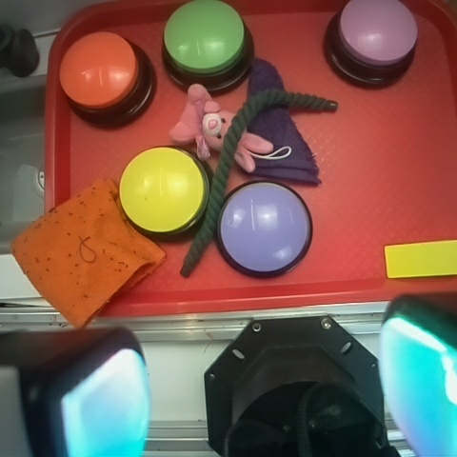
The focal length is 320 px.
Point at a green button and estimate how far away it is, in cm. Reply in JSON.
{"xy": [204, 37], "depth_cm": 26.3}
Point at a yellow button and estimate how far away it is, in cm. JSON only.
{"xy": [163, 189], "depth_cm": 25.9}
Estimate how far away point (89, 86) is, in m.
0.265
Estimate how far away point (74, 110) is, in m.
0.286
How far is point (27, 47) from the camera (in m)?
0.287
